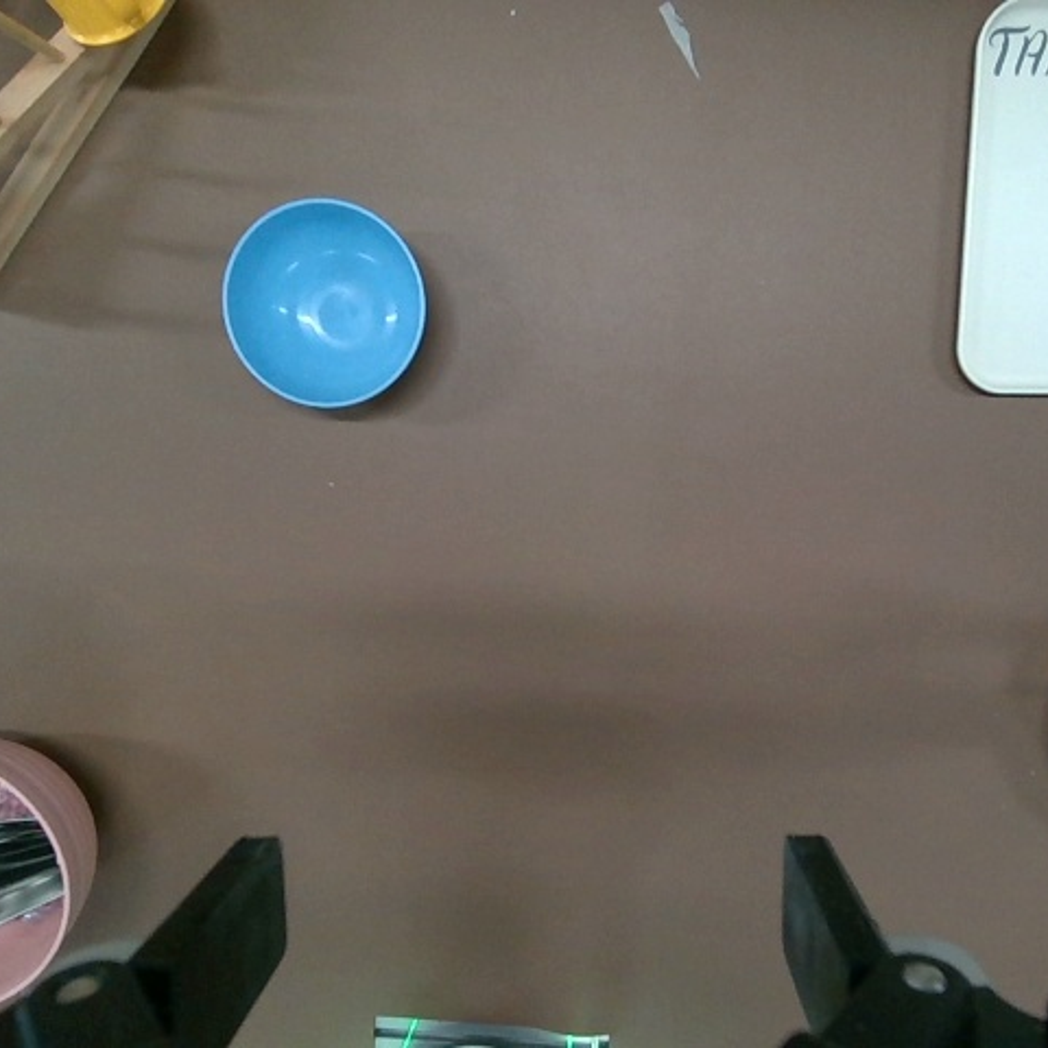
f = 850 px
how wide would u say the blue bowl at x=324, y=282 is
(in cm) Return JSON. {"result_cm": 13.2}
